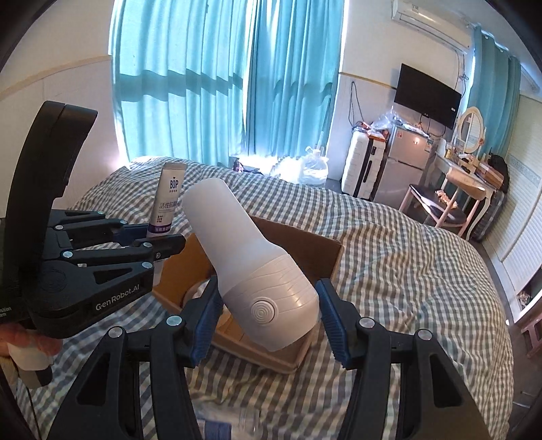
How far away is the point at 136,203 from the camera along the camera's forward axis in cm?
42.8

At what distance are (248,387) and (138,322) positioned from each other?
197 mm

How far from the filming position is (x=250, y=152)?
7.555 feet

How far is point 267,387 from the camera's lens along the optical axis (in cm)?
23.4

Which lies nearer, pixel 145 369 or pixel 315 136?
pixel 145 369

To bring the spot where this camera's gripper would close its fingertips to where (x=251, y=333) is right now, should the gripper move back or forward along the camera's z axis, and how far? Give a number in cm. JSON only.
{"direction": "back", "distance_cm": 3.7}

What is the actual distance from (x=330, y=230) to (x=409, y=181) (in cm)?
166.0

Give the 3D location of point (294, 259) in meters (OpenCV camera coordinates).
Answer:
(0.041, 0.055, 0.350)

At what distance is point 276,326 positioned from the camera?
87 mm

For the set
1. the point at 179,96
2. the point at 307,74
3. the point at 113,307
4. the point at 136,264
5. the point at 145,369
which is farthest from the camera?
the point at 307,74

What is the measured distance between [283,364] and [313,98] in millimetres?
2244

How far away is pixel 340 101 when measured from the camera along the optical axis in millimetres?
1697

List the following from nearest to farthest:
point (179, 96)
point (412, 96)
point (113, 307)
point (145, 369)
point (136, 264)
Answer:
1. point (113, 307)
2. point (136, 264)
3. point (145, 369)
4. point (179, 96)
5. point (412, 96)

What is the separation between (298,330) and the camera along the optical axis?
0.294 ft

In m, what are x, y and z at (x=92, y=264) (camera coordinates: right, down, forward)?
(-0.102, 0.021, 0.085)

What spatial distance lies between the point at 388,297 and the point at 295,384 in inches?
9.24

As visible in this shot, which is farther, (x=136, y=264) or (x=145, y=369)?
(x=145, y=369)

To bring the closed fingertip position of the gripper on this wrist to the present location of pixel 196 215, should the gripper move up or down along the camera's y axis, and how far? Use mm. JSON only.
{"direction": "up", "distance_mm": 43}

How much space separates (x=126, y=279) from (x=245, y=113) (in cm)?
229.3

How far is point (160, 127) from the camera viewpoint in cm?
99.9

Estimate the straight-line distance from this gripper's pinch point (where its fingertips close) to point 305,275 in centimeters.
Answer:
24.6

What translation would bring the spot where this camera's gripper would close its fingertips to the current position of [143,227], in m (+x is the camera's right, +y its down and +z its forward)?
(-0.109, -0.036, 0.024)

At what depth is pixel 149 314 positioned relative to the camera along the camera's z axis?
0.28 metres

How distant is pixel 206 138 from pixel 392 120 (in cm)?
161.6

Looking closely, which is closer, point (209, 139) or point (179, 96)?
point (179, 96)

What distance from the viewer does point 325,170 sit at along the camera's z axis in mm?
1628

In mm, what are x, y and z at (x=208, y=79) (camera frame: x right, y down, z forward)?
(-459, -1085, 1197)
